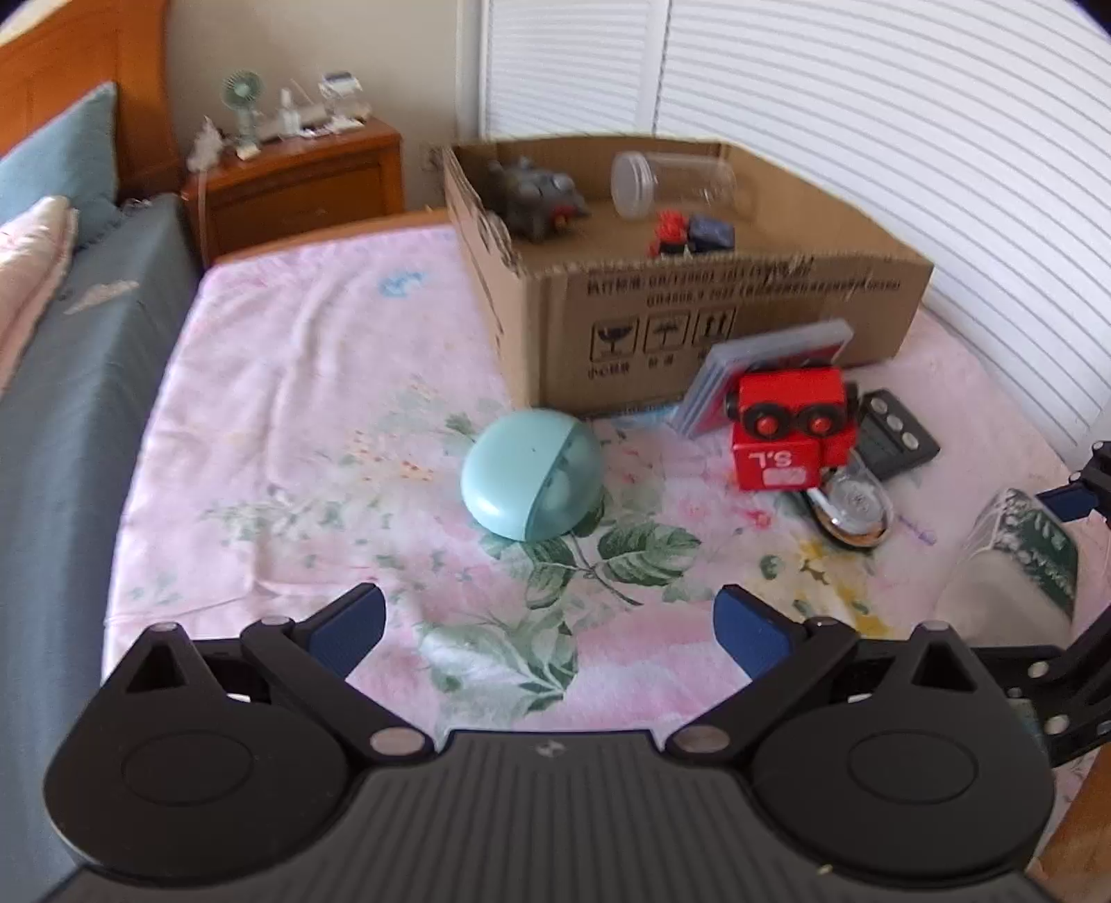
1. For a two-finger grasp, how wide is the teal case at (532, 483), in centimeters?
approx. 5.4 centimeters
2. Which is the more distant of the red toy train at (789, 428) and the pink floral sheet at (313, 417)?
the pink floral sheet
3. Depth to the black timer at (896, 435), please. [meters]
approx. 0.228 meters
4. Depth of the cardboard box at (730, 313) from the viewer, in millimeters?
approx. 210 millimeters
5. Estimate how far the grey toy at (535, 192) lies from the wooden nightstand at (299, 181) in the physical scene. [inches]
approx. 32.9 inches
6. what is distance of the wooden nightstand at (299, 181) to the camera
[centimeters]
approx. 84.8 centimeters
